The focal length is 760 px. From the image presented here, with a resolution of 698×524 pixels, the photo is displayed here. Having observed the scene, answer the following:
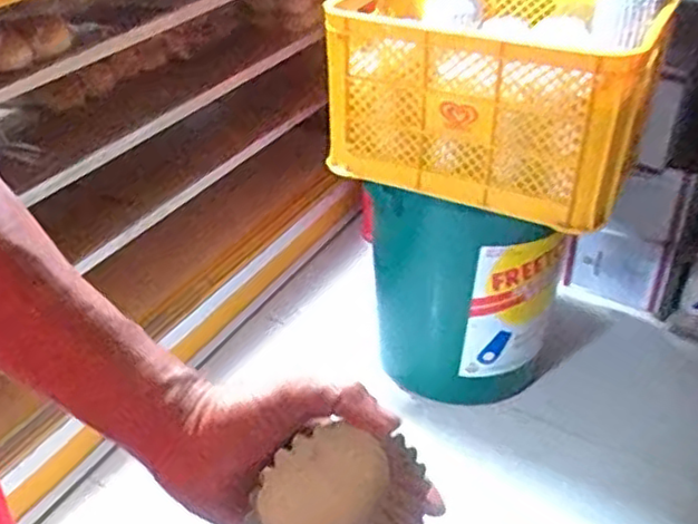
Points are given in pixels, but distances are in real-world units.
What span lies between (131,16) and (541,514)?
127.5cm

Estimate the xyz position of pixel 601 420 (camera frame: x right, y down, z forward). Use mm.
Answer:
(548, 346, 1691)

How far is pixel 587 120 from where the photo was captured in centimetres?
108.4

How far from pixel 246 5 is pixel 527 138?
0.916m

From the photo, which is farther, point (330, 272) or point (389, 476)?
point (330, 272)

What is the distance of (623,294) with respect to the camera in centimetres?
192.3

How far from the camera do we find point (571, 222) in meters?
1.193

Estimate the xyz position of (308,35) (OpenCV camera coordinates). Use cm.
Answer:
(-9.7, -53.6, 179.3)

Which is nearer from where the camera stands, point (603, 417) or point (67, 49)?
point (67, 49)

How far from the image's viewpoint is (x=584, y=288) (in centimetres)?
193.5

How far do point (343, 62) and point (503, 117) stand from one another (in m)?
0.269

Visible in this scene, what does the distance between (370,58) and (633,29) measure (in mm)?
417

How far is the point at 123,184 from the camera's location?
1.996 metres

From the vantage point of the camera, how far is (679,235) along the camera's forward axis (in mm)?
1773

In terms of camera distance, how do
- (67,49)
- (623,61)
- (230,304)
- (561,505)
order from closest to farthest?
(623,61)
(67,49)
(561,505)
(230,304)

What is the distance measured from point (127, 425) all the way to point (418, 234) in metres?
1.015

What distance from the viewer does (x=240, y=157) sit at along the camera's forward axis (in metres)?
1.895

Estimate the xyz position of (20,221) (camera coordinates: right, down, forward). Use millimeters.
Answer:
(-173, -21, 391)

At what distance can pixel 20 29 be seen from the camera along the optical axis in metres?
1.190

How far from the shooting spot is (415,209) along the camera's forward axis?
4.362 feet

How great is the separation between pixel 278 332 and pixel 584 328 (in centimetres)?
73.4

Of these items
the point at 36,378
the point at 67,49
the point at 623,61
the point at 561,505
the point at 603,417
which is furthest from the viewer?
the point at 603,417

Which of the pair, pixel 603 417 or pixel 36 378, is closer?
pixel 36 378
